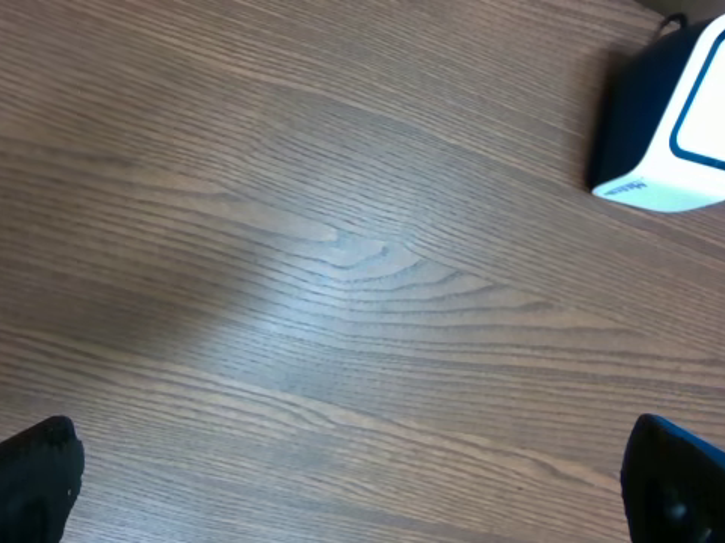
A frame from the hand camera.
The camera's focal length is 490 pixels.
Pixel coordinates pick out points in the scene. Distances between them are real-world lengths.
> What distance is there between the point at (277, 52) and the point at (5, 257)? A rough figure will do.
0.22 m
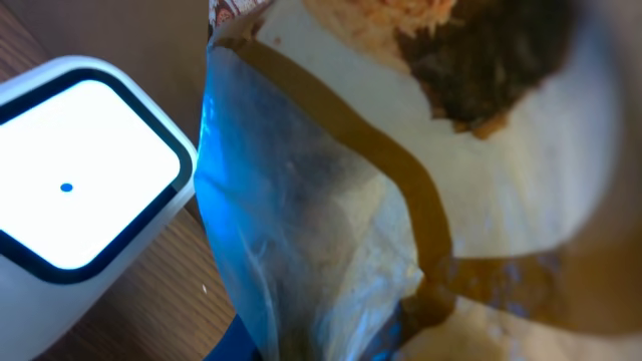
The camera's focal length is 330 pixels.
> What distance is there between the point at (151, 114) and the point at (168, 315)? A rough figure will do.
0.14 m
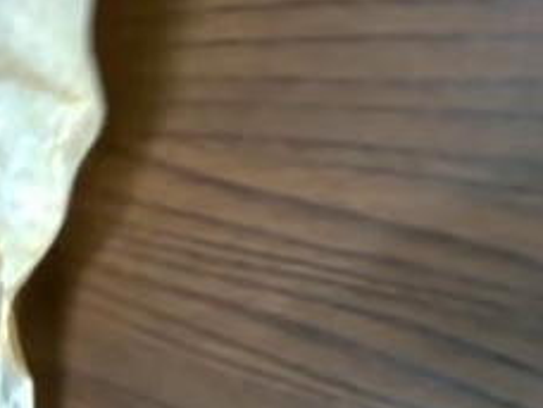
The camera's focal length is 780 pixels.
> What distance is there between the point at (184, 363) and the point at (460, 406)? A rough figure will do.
0.08 m
